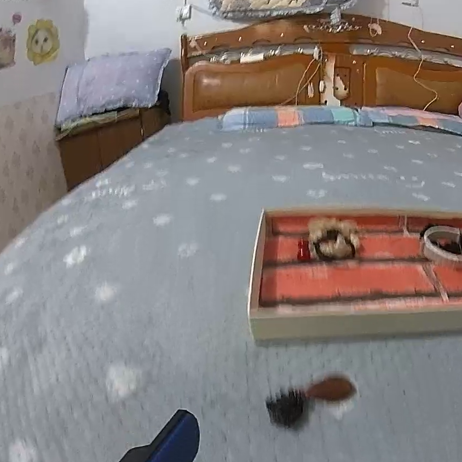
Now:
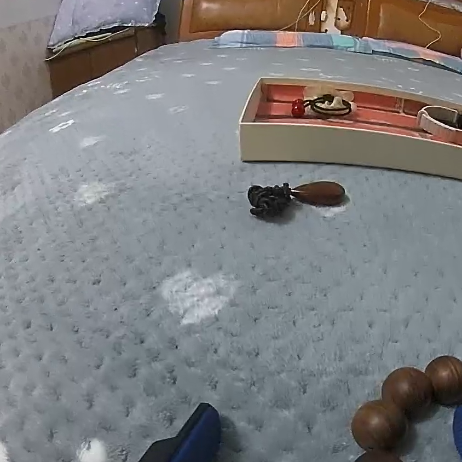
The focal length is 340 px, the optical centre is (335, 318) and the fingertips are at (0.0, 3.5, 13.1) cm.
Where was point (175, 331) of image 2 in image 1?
out of view
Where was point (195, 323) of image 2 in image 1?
out of view
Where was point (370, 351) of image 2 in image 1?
out of view
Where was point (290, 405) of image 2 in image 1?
out of view
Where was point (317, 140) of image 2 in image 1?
[323, 324]
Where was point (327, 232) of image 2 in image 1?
[338, 439]
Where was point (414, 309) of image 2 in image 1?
out of view
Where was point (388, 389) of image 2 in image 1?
out of view
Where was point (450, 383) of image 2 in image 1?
out of view
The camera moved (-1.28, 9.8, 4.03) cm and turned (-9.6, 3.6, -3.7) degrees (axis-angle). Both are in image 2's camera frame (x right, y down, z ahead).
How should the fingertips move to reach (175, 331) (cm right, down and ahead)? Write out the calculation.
In image 1: out of view, so can't triangulate
Depth by eye ≈ 13.8 cm
Right of the camera ≈ -7.1 cm
Down from the camera ≈ 0.6 cm
Offset = (right, down, depth) - fingertips = (-7.1, 0.6, 13.8) - (0.0, 3.5, 13.1) = (-7.1, -2.9, 0.7) cm
Would the fingertips close on that exact spot? no
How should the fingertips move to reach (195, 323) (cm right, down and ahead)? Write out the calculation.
In image 1: out of view, so can't triangulate
Depth by eye ≈ 14.3 cm
Right of the camera ≈ -6.3 cm
Down from the camera ≈ 0.2 cm
Offset = (right, down, depth) - fingertips = (-6.3, 0.2, 14.3) - (0.0, 3.5, 13.1) = (-6.3, -3.3, 1.2) cm
Would the fingertips close on that exact spot? no
